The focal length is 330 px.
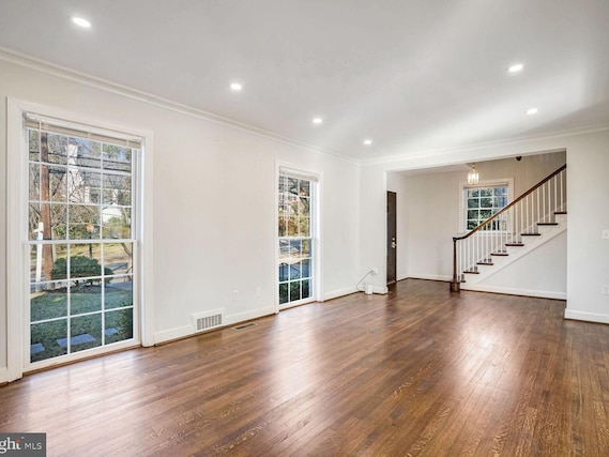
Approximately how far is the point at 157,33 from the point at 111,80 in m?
1.09

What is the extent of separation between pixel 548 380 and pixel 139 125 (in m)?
4.56

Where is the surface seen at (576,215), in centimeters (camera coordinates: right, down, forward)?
(377, -18, 441)

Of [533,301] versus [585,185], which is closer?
[585,185]

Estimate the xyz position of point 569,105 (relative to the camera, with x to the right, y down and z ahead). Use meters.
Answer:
(3.01, -1.40, 3.61)

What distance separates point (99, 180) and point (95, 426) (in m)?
2.26

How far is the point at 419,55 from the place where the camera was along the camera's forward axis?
8.66 ft

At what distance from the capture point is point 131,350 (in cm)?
348

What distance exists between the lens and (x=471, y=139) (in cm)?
498

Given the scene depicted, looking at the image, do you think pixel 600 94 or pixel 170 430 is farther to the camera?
pixel 600 94

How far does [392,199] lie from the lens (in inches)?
300

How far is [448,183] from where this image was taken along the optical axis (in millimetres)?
7912

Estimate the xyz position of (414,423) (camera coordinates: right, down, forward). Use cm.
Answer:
(73, 128, 212)

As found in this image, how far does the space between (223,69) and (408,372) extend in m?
3.17

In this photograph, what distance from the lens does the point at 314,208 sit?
18.9 feet

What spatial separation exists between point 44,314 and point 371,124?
4.17 meters

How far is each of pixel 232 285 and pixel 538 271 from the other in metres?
5.65

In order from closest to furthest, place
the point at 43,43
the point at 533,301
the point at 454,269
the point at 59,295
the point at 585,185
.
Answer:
1. the point at 43,43
2. the point at 59,295
3. the point at 585,185
4. the point at 533,301
5. the point at 454,269

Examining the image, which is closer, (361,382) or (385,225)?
(361,382)

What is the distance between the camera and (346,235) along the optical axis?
6359mm

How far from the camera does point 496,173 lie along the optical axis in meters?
7.18

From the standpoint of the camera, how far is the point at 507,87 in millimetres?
3188

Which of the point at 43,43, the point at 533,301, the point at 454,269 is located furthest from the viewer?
the point at 454,269
